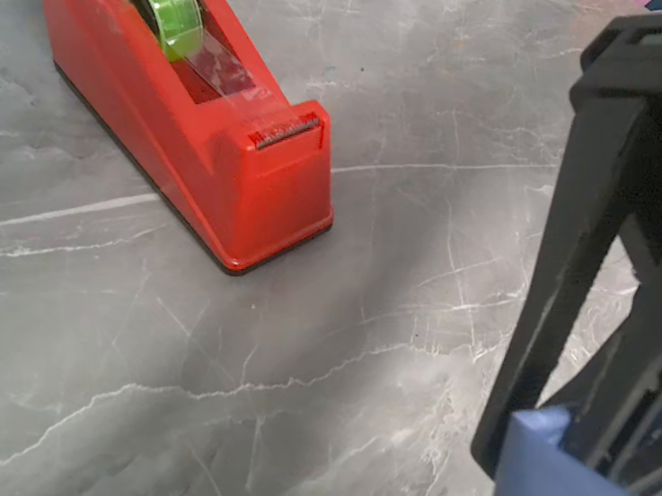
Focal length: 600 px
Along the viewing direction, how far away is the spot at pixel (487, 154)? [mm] Roughly 380 millimeters from the viewpoint.
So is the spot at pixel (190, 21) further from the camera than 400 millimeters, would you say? no
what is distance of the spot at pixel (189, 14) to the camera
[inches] Around 11.5 inches.
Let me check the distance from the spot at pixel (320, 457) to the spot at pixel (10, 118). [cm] They're about 21.6 centimeters apart.
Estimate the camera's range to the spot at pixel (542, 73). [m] It's about 0.448 meters away.
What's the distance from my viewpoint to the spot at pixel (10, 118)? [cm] Roughly 33.7 centimeters from the viewpoint.
